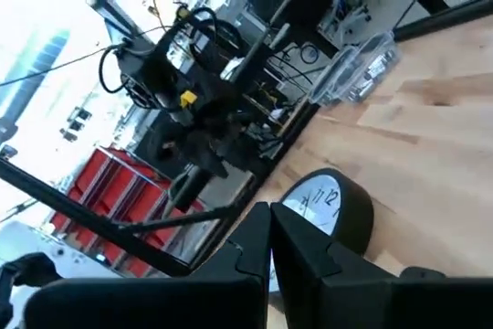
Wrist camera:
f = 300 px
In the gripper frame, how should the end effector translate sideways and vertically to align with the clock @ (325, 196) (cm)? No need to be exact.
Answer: 9 to the right, then 12 down
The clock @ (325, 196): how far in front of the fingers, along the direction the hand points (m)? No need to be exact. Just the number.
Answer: 0.24
